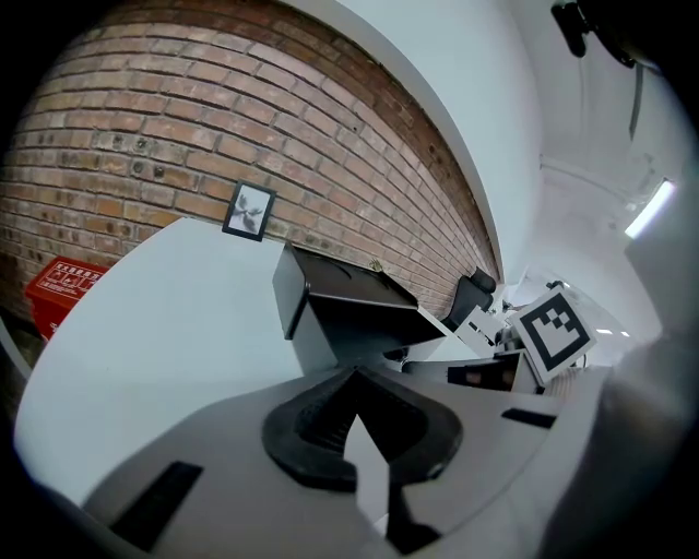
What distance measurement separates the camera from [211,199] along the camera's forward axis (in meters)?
0.335

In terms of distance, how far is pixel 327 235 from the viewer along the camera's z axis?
1.853 feet

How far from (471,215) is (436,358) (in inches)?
43.23

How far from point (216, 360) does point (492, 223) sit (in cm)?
147.2

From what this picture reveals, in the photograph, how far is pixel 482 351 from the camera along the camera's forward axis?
0.747 meters

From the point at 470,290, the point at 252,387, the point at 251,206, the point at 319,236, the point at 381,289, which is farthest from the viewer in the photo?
the point at 470,290

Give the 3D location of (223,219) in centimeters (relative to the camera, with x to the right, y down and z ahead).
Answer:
(-36.1, -17.5, 37.8)

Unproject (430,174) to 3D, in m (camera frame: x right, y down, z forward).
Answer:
(0.360, -0.492, 0.629)

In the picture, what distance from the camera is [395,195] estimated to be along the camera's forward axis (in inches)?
24.02

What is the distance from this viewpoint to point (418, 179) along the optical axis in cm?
61.6

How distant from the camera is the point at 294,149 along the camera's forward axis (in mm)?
373

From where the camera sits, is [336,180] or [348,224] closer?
[336,180]

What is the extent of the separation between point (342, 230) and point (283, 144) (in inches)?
13.23

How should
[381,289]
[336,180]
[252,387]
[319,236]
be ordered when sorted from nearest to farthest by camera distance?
[252,387]
[381,289]
[336,180]
[319,236]

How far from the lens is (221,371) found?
0.121m

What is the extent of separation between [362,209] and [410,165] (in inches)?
11.16

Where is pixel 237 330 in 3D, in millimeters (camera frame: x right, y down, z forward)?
(-137, 58, 171)

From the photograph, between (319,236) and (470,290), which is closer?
(319,236)

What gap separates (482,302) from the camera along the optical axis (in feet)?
4.362

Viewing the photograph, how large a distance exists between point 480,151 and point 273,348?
1000mm

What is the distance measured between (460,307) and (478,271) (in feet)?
1.299

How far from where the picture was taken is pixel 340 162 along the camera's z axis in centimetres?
45.2

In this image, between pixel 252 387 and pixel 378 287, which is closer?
pixel 252 387
